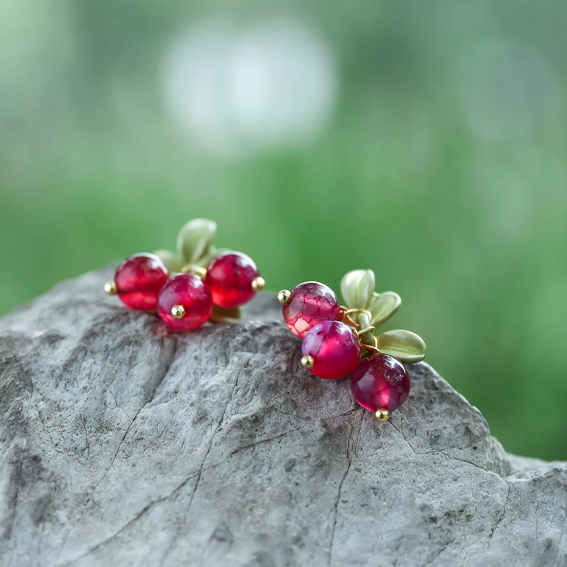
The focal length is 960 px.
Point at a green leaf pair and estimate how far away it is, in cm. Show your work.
Location: (380, 314)
Opposite edges: (348, 272), (418, 361)
Size in pixels = √((418 - 348)² + (361 - 272)²) = 113 px
Real size ≈ 1.6 cm
Distance = focal length · real size / size in pixels = 960 · 1.6 / 113 = 13.6 cm
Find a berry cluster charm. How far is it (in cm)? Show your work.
Location: (188, 280)
Opposite edges: (104, 287), (259, 275)
Size in pixels = √((259 - 104)² + (287 - 275)²) = 155 px
Real size ≈ 2.3 cm
Distance = focal length · real size / size in pixels = 960 · 2.3 / 155 = 14.2 cm
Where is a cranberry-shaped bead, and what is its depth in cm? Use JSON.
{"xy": [185, 302], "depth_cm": 13.3}
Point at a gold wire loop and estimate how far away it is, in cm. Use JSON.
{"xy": [352, 311], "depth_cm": 13.5}
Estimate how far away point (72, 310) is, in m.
0.144
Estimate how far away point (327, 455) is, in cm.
12.0
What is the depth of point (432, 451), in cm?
12.3
